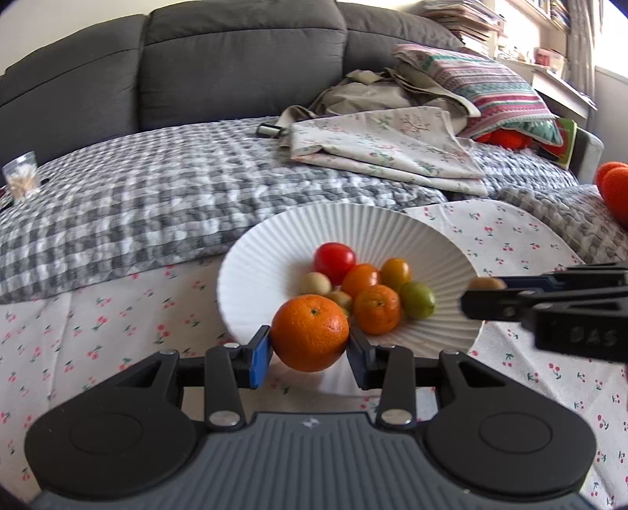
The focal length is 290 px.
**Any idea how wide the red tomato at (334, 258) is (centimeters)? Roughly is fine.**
3

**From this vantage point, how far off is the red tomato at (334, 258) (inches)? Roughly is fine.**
10

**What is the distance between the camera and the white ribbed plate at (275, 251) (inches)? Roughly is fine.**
11

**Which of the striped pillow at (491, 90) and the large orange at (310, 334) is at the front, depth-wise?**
large orange

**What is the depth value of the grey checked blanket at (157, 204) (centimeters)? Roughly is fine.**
29

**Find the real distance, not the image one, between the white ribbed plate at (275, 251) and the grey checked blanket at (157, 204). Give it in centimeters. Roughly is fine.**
15

